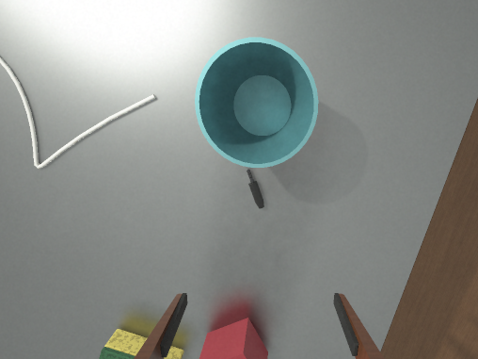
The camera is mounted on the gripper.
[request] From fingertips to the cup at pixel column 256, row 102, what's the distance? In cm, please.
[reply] 20 cm.
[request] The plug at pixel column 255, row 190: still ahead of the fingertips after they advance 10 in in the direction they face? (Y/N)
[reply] N.
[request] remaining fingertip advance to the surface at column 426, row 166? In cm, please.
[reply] 17 cm.
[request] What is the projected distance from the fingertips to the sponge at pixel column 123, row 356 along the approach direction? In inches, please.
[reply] 6 in.
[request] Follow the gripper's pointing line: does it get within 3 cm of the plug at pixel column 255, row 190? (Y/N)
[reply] Y.
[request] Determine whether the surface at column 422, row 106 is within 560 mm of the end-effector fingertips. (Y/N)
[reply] Y.
